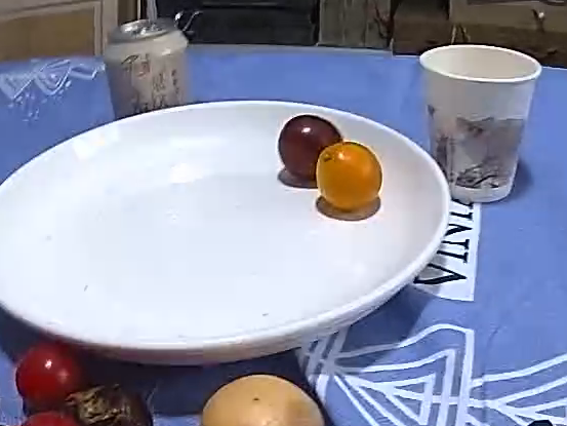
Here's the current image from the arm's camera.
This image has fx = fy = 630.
From the plate seen at (157, 237) to the white cup seen at (476, 89) it is 19.7 centimetres.
A gripper closing on the smooth round orange fruit seen at (346, 172) needs an opening of about 3.7 centimetres.
